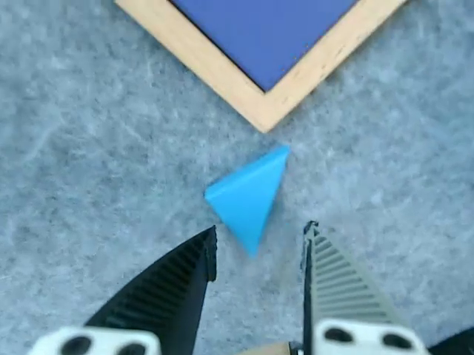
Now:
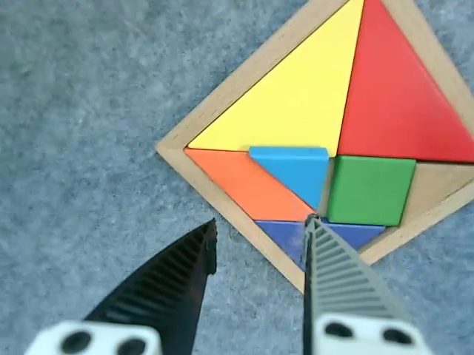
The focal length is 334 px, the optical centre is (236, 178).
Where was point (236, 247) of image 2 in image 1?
[84, 15]
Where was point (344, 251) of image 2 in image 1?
on the gripper
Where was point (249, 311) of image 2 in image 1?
[135, 151]
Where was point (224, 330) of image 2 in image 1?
[101, 187]
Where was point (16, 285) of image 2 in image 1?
out of view
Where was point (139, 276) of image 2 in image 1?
on the gripper
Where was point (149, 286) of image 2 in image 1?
on the gripper
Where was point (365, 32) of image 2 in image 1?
out of view
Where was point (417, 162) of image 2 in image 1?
out of view
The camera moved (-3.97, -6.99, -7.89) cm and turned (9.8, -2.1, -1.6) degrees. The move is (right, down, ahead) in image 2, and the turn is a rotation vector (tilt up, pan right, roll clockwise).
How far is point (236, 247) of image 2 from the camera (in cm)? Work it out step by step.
In image 1: (84, 15)
Lens distortion: small
Corrected for the turn = (84, 15) rotated by (-9.8, 2.1, 1.6) degrees = (111, 79)
Shift in y = 79 - 247 = -168 px
Pixels from centre = 79 - 178 = -99 px
Depth = (focal length × move down - pixels from centre × move ahead) / shift = (334 × (-6.99) - (-99) × (-7.89)) / (-168) = (-2334.66 - 781.11) / (-168) = -3115.77 / (-168) = 18.5 cm
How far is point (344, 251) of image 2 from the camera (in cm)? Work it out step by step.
In image 1: it moves with the camera, so can't triangulate
Estimated depth ≈ 10.4 cm
